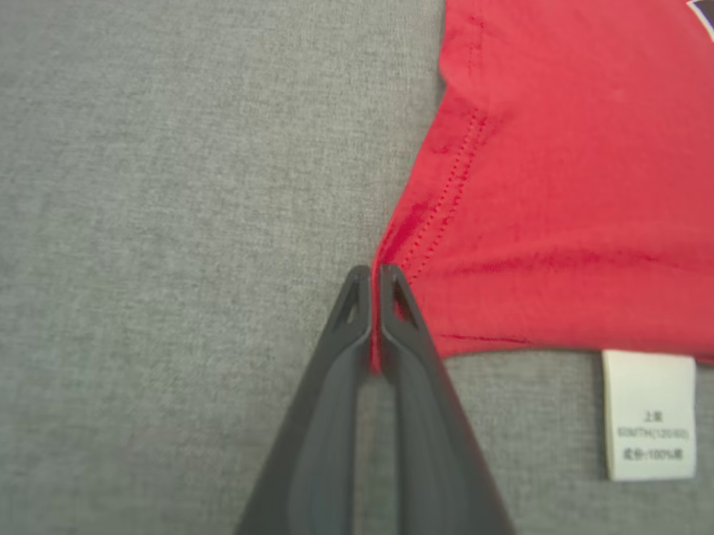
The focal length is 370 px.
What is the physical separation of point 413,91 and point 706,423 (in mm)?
139

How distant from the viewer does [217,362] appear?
93mm

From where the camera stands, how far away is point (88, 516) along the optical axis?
0.268ft

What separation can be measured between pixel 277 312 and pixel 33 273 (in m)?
0.068

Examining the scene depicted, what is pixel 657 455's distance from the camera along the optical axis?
0.091m

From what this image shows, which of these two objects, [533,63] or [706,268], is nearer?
[706,268]

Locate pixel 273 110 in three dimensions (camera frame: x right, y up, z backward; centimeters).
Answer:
(-2.9, 5.5, -12.4)

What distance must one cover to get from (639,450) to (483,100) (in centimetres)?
12.1

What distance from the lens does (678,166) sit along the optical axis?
0.129 m

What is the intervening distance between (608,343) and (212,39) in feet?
0.574

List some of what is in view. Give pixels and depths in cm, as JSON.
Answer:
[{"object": "white rectangular fabric label", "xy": [648, 415], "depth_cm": 9.3}]

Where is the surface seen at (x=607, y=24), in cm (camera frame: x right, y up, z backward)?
(11.6, 11.3, -15.7)

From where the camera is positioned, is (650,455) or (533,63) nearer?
(650,455)

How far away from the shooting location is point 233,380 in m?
0.092

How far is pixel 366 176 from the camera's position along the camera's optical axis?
115 millimetres

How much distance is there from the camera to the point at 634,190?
12.4 cm

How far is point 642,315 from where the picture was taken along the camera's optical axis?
0.106 meters

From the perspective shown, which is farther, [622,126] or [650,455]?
[622,126]
